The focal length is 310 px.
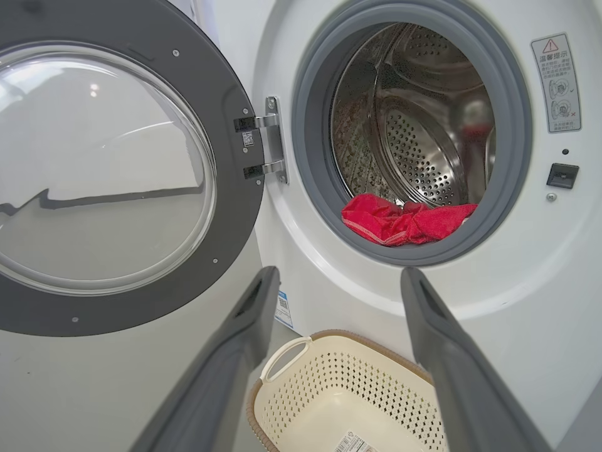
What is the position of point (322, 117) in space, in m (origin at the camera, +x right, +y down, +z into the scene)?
(0.035, -0.176, 0.516)

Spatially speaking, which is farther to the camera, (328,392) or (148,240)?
(328,392)

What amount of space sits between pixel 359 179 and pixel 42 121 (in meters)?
0.565

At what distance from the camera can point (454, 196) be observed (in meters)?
0.709

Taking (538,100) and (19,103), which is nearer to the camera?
(538,100)

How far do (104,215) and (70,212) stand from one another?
0.035 metres

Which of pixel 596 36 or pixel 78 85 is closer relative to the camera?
pixel 596 36

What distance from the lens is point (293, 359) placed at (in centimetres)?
52.9

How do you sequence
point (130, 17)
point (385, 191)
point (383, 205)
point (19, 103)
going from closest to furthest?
point (19, 103) < point (130, 17) < point (383, 205) < point (385, 191)

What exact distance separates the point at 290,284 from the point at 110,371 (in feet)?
1.592

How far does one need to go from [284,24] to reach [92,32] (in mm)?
229

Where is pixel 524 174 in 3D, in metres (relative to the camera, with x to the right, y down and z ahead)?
(0.224, -0.052, 0.293)

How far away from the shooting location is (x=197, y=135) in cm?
45.0

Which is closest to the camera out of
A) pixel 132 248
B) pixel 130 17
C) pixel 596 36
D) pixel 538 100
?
pixel 596 36

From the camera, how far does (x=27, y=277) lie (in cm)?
38.2

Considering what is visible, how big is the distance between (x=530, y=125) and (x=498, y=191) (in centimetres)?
6.8

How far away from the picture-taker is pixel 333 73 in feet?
1.526

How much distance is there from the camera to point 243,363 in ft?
0.245

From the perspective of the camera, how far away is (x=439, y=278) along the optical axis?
40.4 cm

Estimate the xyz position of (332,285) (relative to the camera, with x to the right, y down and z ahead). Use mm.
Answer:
(56, 109, 551)

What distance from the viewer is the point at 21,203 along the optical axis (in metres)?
0.362

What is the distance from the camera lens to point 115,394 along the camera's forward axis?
0.671m

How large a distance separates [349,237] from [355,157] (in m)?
0.306
